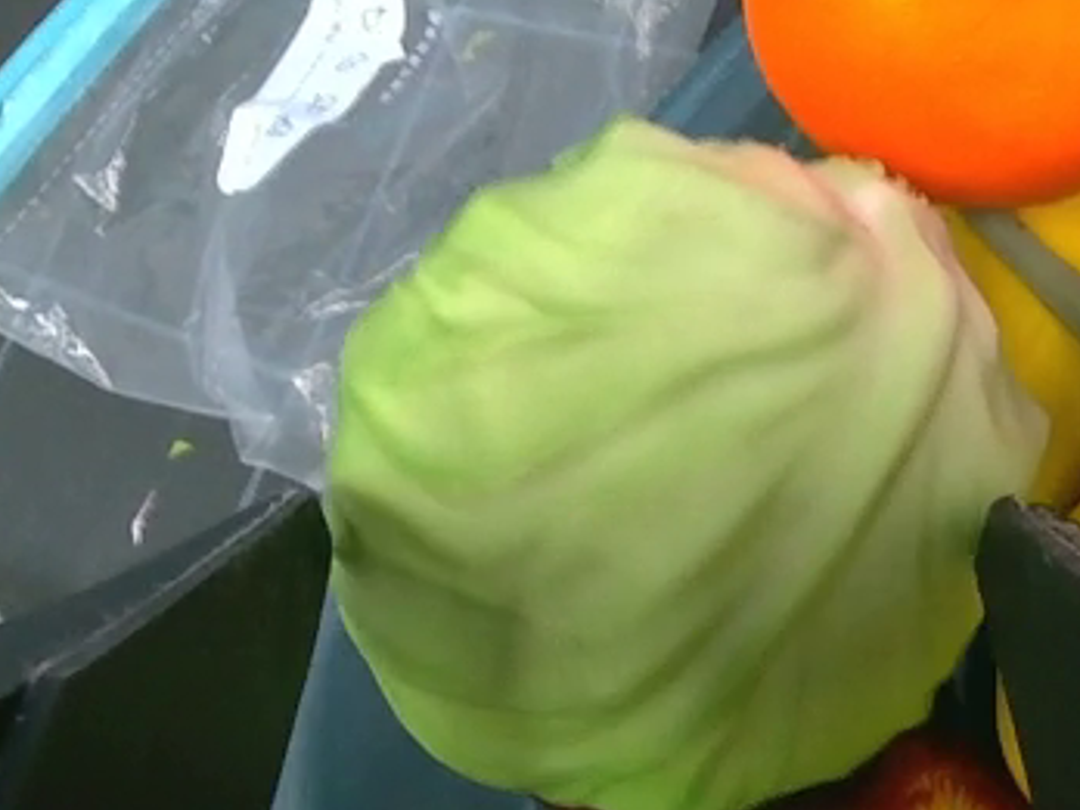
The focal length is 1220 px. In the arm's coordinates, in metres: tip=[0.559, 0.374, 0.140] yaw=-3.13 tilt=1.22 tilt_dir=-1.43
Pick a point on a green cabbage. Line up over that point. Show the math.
Green cabbage: at (684, 420)
Going straight down, the gripper lands at: (649, 526)
Gap right in the picture: about 0.010 m
Gap up in the picture: about 0.008 m
Picture right, in the arm's axes = (cos(yaw), sin(yaw)) = (cos(-3.13), sin(-3.13)) = (-1.000, -0.012)
Picture up, in the arm's axes = (-sin(yaw), cos(yaw)) = (0.012, -1.000)
Move = gap right * picture right + gap up * picture up = 0.010 * (-1.000, -0.012) + 0.008 * (0.012, -1.000) = (-0.010, -0.008) m
New position = tip + move = (0.559, 0.374) + (-0.010, -0.008) = (0.549, 0.366) m
Distance to move = sqrt((-0.010)^2 + (-0.008)^2) = 0.013 m
Lined up before the move (within 0.02 m)? 0.013 < 0.02, so yes
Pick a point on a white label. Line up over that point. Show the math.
White label: at (346, 41)
Going straight down, the gripper lands at: (649, 526)
Gap right in the picture: about -0.121 m
Gap up in the picture: about 0.153 m
Picture right, in the arm's axes = (cos(yaw), sin(yaw)) = (cos(-3.13), sin(-3.13)) = (-1.000, -0.012)
Picture up, in the arm's axes = (-sin(yaw), cos(yaw)) = (0.012, -1.000)
Move = gap right * picture right + gap up * picture up = -0.121 * (-1.000, -0.012) + 0.153 * (0.012, -1.000) = (0.123, -0.152) m
New position = tip + move = (0.559, 0.374) + (0.123, -0.152) = (0.682, 0.222) m
Distance to move = sqrt(0.123^2 + (-0.152)^2) = 0.196 m
Lined up before the move (within 0.02 m)? 0.196 >= 0.02, so no
